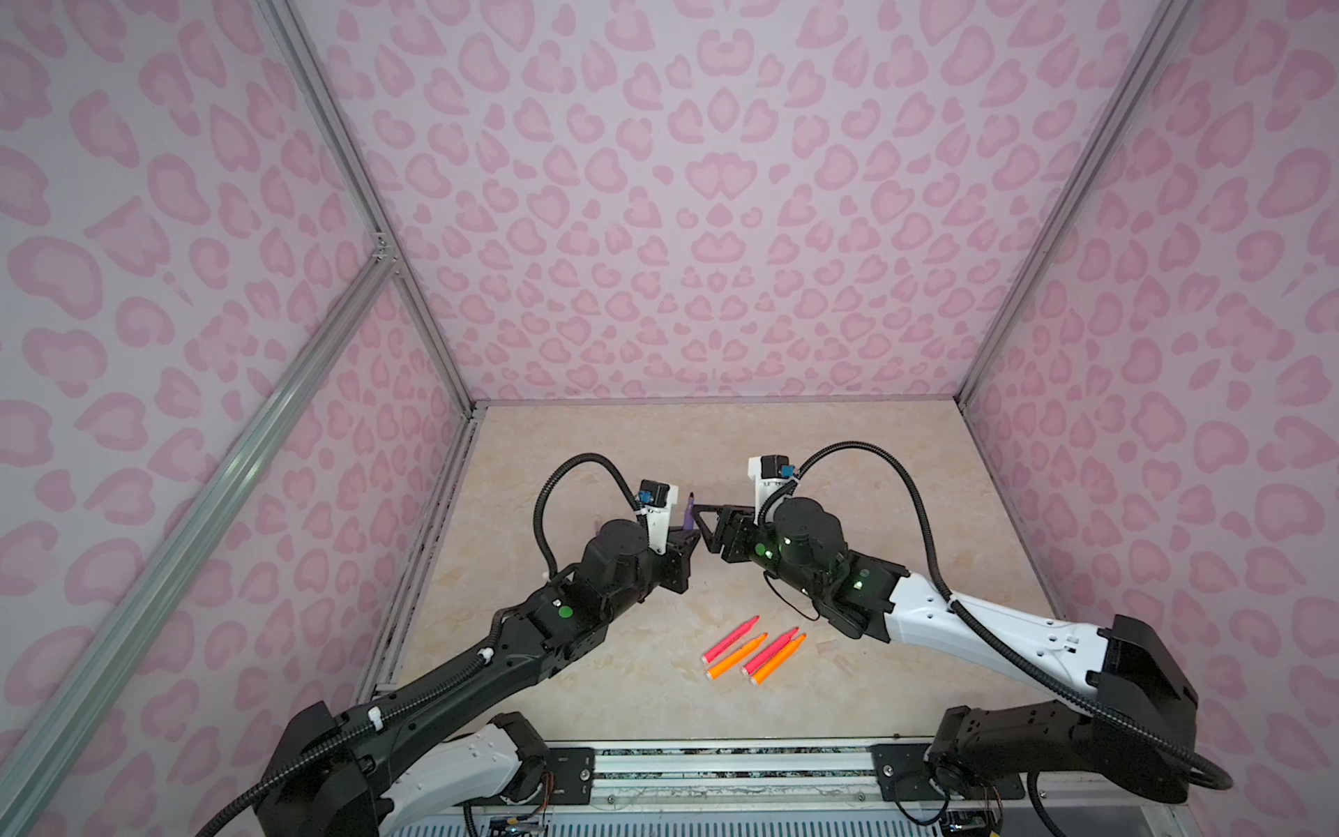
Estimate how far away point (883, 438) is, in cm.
116.4
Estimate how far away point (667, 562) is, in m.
0.680
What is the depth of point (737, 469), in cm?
110.7
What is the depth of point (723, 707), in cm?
81.6
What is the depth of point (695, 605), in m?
0.919
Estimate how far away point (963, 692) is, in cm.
81.8
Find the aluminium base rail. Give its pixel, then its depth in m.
(664, 790), 0.739 m
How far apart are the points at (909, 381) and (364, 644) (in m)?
1.237
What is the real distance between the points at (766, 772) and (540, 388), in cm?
90.6
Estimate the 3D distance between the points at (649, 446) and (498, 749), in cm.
66.3
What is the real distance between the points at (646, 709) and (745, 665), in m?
0.169
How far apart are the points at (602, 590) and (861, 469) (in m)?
0.710
